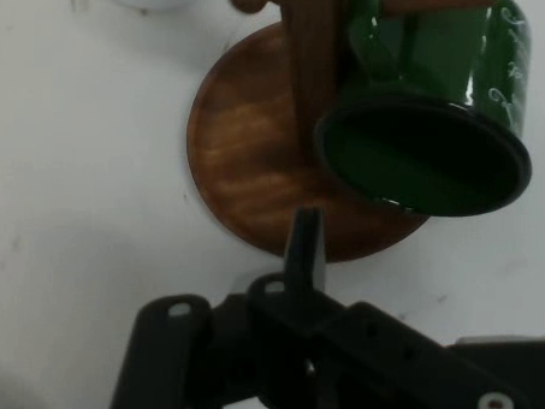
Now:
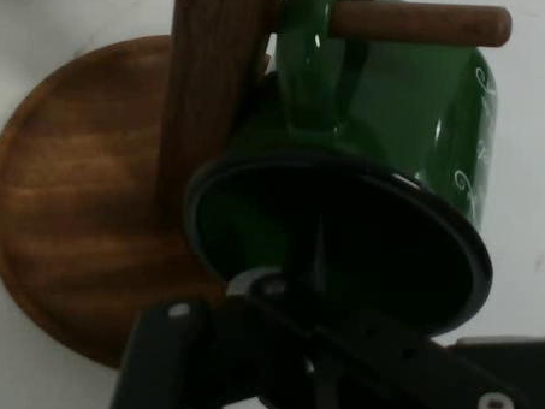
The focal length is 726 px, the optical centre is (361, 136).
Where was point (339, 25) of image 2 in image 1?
[386, 9]
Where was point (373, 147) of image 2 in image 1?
[426, 85]
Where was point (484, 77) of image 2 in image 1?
[510, 14]
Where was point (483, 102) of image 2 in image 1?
[510, 33]
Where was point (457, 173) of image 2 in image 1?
[491, 90]
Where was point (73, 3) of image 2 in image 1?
[215, 9]
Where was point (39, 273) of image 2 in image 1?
[235, 205]
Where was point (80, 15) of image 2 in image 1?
[221, 17]
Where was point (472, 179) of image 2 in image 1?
[506, 91]
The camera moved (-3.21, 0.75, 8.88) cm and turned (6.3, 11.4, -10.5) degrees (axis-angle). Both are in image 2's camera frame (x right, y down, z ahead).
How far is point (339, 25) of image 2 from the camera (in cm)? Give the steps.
Same point in image 1: (386, 9)
Lens distortion: small
Corrected for the turn = (386, 9) rotated by (-6.3, -11.4, 10.5) degrees = (257, 82)
Shift in x = 257 - 339 = -82 px
Pixels from centre = 257 - 361 = -104 px
Depth = (focal length * move right - pixels from centre * move ahead) / shift = (726 * (-3.21) - (-104) * 8.88) / (-82) = (-2330.46 - (-923.52)) / (-82) = -1406.94 / (-82) = 17.2 cm
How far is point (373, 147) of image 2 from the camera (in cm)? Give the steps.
Same point in image 1: (426, 85)
Lens distortion: small
Corrected for the turn = (426, 85) rotated by (-6.3, -11.4, 10.5) degrees = (283, 164)
Shift in x = 283 - 373 = -90 px
Pixels from centre = 283 - 361 = -78 px
Depth = (focal length * move right - pixels from centre * move ahead) / shift = (726 * (-3.21) - (-78) * 8.88) / (-90) = (-2330.46 - (-692.64)) / (-90) = -1637.82 / (-90) = 18.2 cm
